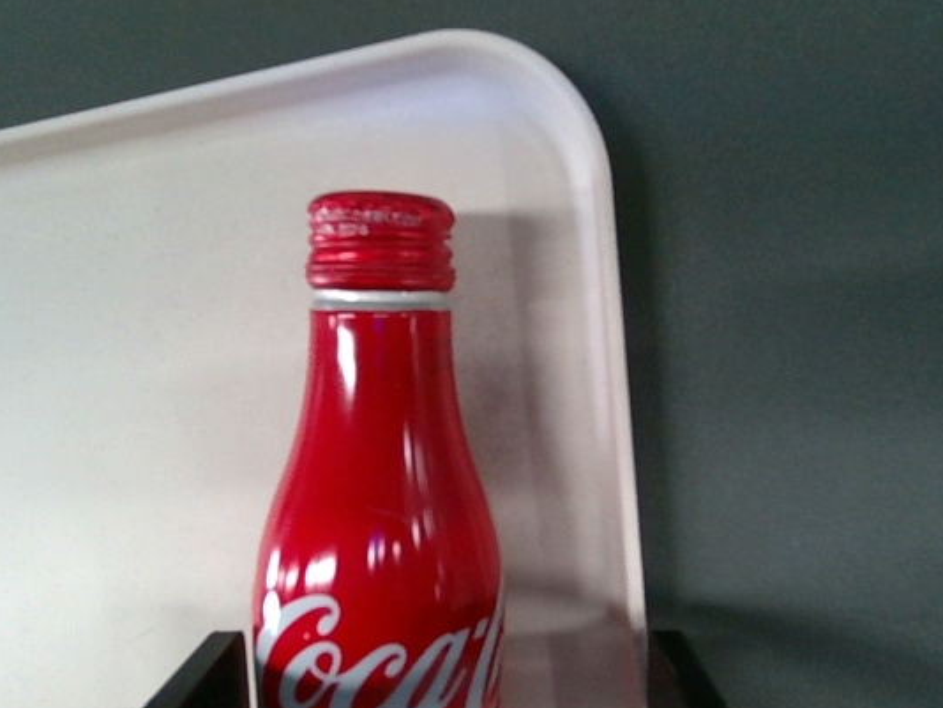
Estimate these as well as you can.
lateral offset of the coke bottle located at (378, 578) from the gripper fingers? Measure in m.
Left 0.009 m
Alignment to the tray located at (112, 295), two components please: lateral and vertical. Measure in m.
Left 0.093 m, then up 0.080 m
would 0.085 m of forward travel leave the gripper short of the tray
Nope
